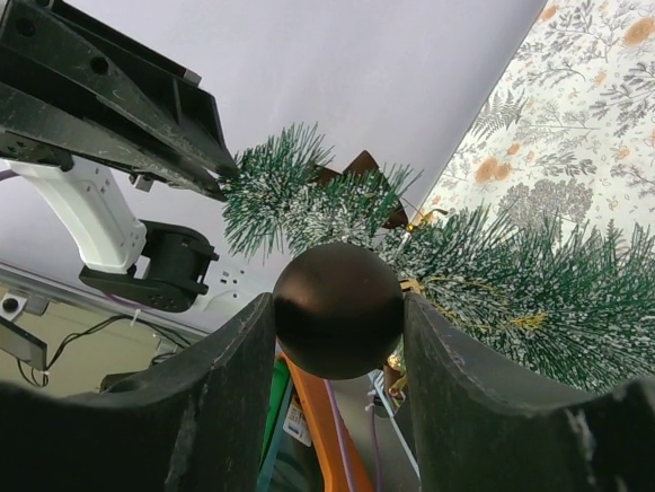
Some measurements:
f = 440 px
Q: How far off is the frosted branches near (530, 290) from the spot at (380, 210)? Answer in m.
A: 0.079
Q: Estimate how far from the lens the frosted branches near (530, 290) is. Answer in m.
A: 0.200
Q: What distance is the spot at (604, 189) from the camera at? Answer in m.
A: 0.501
